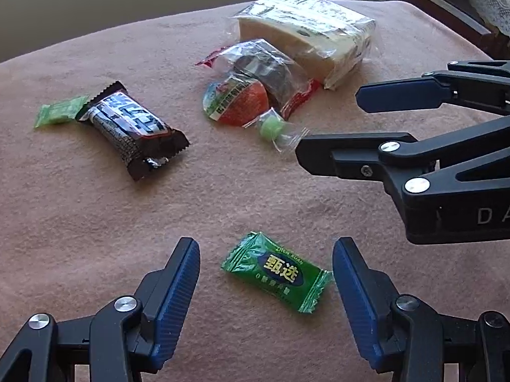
From the camera's view, would pushing the green candy wrapper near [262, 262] on its right side make it slide toward the green sachet near [56, 113]?
yes
Starting a slow downward pan at the top of the picture, which would a viewer see before the other: the green candy wrapper or the green sachet near [56, 113]?
the green sachet
Which way would a fan aimed from the green candy wrapper at the green sachet near [56, 113] push the air, left or right as seen by the camera?
left
